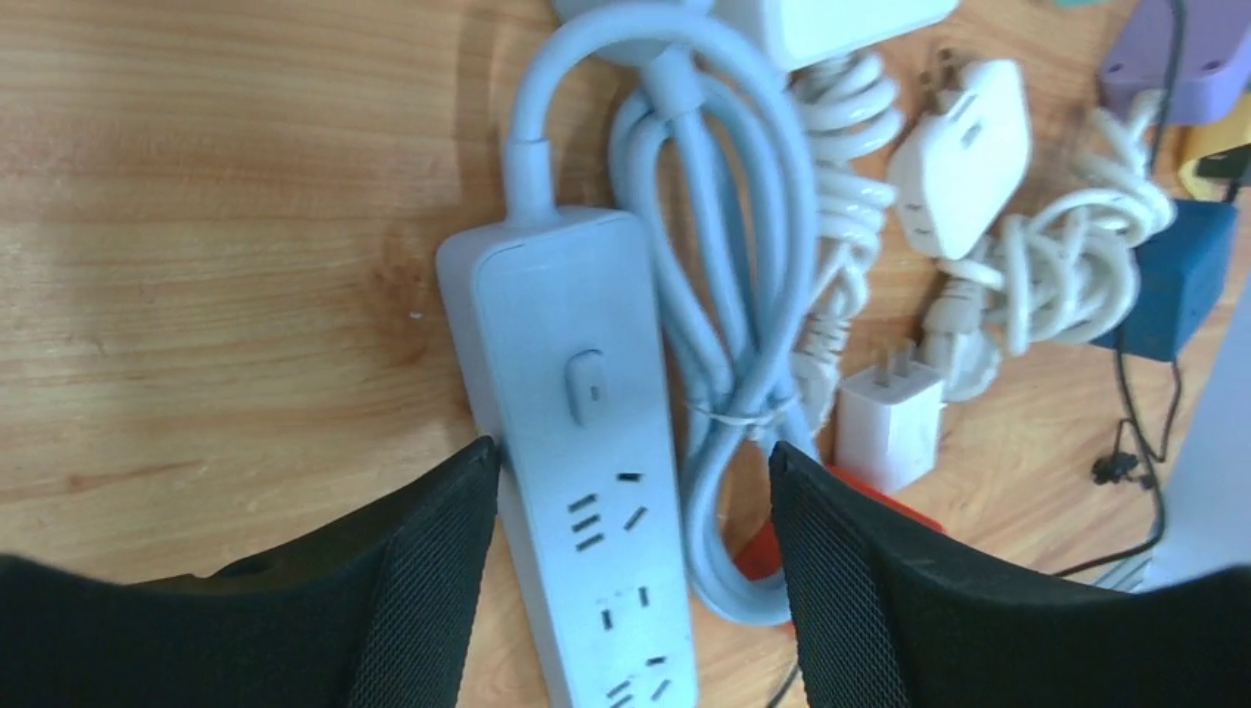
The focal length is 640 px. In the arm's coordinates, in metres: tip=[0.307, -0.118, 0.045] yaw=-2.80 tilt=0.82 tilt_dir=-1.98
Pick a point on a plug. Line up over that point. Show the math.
Plug: pixel (962, 158)
Where the gripper would land: (613, 427)
Error right in the image: about 0.158 m
Error up in the image: about 0.065 m
Image right, in the arm's axes = (cos(yaw), sin(yaw)) = (cos(-2.80), sin(-2.80)) = (-0.942, -0.335)
Image up, in the arm's axes = (-sin(yaw), cos(yaw)) = (0.335, -0.942)
Move = error right * image right + error up * image up = 0.158 * (-0.942, -0.335) + 0.065 * (0.335, -0.942) = (-0.127, -0.114) m
Goal = tip + move = (0.307, -0.118) + (-0.127, -0.114) = (0.180, -0.232) m
Length of the move = sqrt((-0.127)^2 + (-0.114)^2) = 0.171 m
Lined up already (within 0.02 m)? 0.171 >= 0.02, so no
